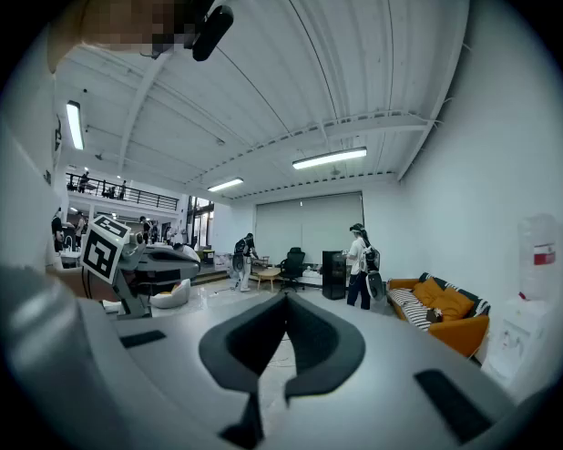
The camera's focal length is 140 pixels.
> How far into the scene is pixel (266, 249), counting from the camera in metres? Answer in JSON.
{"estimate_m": 4.75}
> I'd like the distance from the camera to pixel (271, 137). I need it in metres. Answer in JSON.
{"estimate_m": 2.11}
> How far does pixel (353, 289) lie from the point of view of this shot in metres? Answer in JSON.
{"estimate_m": 2.02}
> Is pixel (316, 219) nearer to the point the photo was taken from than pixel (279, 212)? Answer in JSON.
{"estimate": true}
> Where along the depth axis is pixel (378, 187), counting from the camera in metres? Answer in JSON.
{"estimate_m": 3.12}
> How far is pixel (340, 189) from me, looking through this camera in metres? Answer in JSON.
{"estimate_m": 3.62}
